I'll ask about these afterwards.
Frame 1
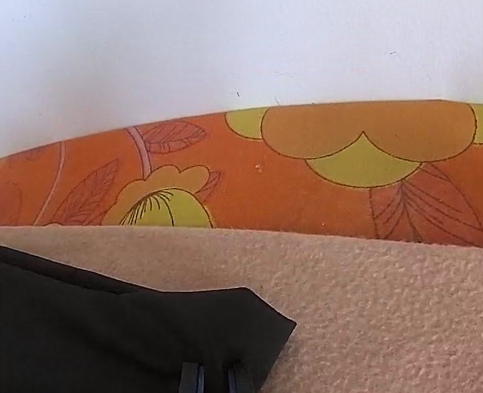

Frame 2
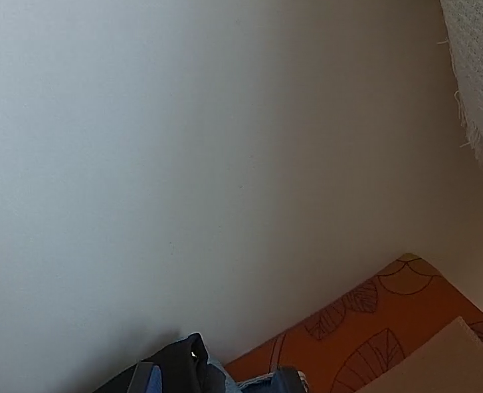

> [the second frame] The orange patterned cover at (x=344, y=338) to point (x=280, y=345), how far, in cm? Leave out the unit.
5.3
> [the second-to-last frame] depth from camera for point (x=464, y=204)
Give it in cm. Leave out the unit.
14.1
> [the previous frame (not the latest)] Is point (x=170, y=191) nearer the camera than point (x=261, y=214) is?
nope
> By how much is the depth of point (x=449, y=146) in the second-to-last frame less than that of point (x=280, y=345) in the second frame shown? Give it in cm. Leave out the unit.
15.4
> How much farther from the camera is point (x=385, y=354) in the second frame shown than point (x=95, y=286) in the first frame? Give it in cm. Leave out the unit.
10.5
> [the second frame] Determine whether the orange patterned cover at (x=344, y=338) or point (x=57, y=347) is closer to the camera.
point (x=57, y=347)
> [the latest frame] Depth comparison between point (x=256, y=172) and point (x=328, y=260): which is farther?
point (x=328, y=260)
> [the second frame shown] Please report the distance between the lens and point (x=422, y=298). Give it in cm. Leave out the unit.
30.0
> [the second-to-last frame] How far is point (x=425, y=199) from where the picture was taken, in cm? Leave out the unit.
14.9
